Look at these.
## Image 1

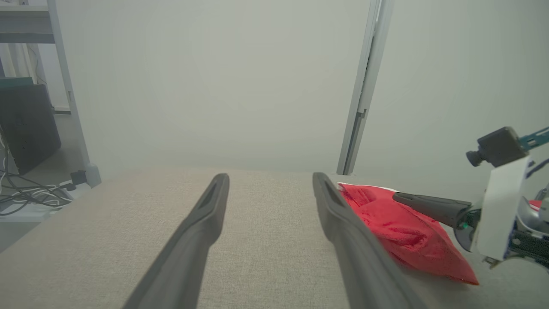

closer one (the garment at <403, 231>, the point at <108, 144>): the garment at <403, 231>
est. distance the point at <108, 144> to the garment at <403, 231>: 90 cm
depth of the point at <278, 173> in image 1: 52 cm
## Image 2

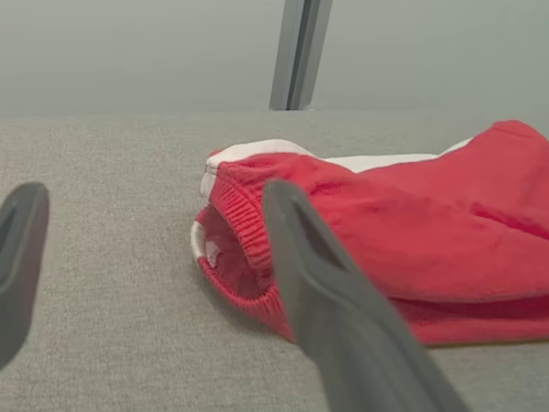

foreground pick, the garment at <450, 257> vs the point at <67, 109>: the garment at <450, 257>
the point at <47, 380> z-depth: 22 cm
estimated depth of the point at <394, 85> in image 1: 73 cm
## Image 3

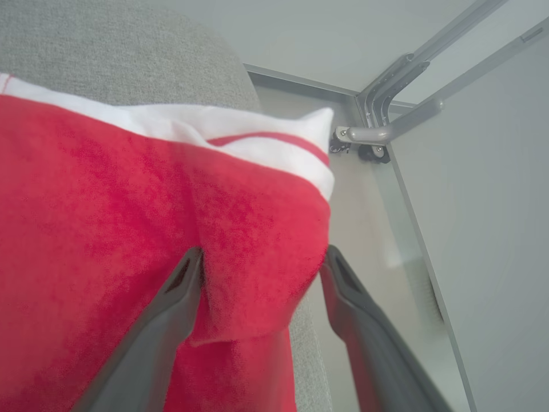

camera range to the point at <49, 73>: 15 cm
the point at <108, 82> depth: 17 cm
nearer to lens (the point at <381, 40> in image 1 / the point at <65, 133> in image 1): the point at <381, 40> in image 1
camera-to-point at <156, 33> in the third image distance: 21 cm
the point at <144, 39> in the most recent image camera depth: 20 cm
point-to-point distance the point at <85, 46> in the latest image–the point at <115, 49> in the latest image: 2 cm
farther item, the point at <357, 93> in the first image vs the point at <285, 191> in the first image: the point at <357, 93> in the first image
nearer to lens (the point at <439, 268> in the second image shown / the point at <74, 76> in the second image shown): the point at <439, 268> in the second image shown
